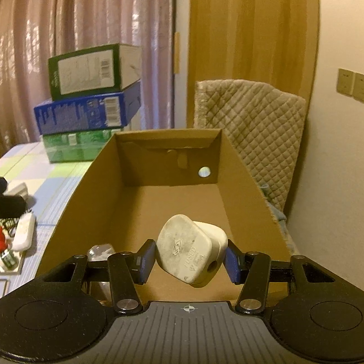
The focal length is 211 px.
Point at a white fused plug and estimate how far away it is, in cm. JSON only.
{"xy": [190, 252], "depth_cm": 11.9}
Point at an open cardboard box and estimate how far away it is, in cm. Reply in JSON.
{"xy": [83, 190], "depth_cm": 24.5}
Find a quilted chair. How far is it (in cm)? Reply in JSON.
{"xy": [248, 123], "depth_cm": 67.5}
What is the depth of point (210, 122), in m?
0.663
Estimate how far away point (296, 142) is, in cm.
70.9
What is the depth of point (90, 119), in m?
0.473
